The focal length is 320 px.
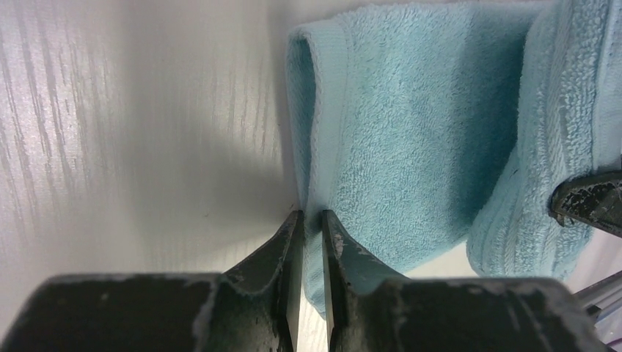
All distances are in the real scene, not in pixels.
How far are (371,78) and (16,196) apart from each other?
5.02 inches

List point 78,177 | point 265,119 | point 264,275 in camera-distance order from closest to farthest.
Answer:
1. point 264,275
2. point 78,177
3. point 265,119

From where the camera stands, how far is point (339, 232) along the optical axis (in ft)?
0.361

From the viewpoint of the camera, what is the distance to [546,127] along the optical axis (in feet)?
0.402

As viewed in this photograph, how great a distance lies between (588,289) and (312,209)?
1.821ft

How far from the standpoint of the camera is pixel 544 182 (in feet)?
0.417

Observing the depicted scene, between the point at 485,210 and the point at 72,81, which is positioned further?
the point at 485,210

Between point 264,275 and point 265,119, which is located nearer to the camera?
point 264,275

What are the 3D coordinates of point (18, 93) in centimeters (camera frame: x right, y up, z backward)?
(-8.4, 2.4, -8.9)

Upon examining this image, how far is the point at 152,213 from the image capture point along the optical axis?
0.388 feet

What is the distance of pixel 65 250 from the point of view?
10.8 centimetres

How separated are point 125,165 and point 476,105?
0.160 metres

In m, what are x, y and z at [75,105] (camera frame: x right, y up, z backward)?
(-0.074, 0.022, -0.096)

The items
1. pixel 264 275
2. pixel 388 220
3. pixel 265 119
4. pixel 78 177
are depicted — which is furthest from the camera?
pixel 388 220

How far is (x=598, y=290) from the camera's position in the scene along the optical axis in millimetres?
494

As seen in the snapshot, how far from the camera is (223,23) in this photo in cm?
10.9

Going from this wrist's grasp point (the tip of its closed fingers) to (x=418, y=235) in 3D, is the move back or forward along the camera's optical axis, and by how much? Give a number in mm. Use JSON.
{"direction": "forward", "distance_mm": 34}

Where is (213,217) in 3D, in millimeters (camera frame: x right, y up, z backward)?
(-43, -17, -131)

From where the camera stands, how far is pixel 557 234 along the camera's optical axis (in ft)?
0.444

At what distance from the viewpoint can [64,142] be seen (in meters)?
0.098

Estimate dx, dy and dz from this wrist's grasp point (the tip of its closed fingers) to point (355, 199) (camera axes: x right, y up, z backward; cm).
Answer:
(2.1, 0.8, -0.1)

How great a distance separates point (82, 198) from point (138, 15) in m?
0.062

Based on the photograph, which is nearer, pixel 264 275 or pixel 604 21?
pixel 264 275

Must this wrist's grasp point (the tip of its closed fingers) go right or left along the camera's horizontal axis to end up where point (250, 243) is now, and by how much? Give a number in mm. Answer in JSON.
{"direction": "left", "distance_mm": 28}

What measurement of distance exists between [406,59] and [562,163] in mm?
74

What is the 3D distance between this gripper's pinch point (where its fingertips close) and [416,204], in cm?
6.1
